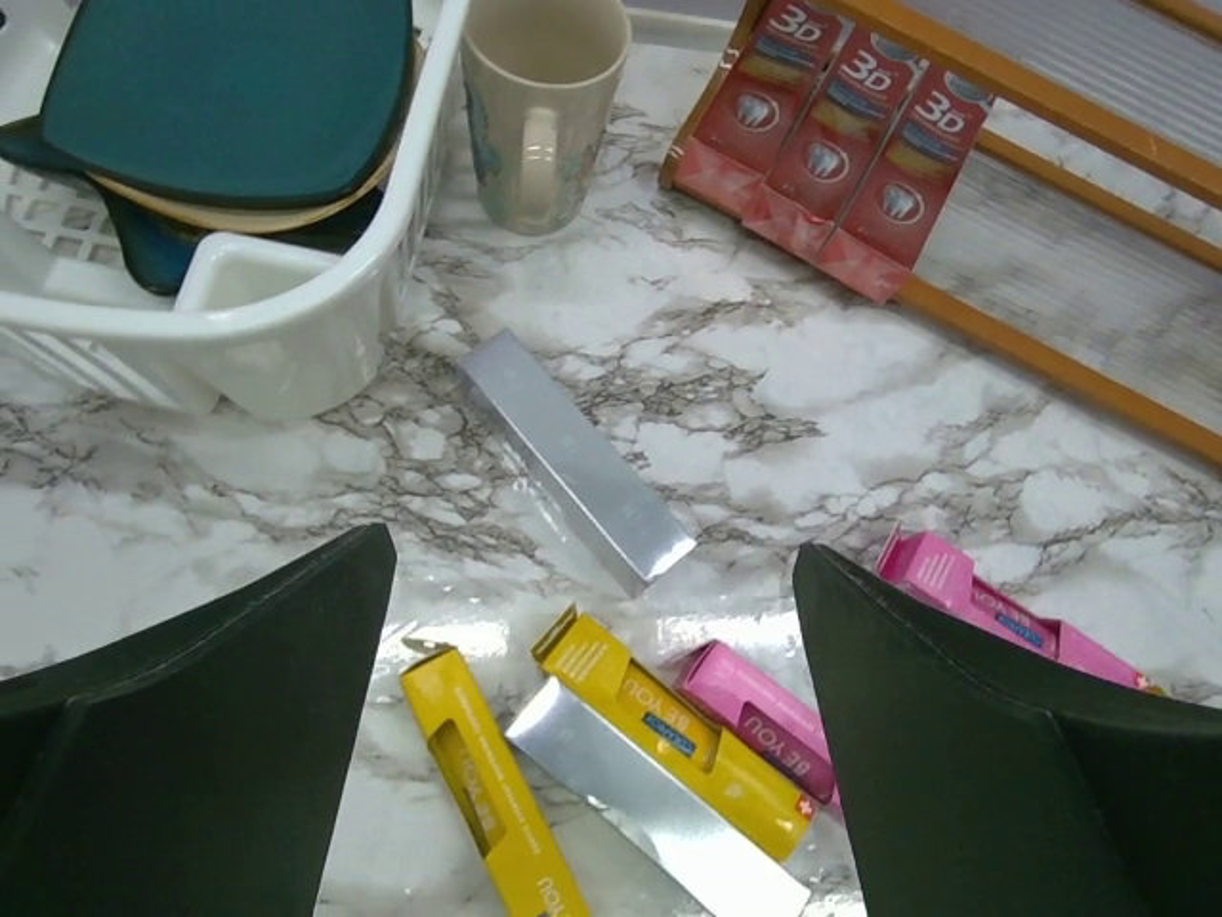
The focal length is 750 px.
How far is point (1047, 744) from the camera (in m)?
0.063
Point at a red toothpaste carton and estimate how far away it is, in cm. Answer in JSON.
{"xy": [871, 253], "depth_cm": 47.6}
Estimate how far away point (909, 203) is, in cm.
49.2
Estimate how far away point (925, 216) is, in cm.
49.0
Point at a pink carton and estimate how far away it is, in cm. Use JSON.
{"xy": [732, 692], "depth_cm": 39.4}
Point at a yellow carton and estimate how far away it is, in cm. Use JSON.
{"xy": [579, 650], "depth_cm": 39.4}
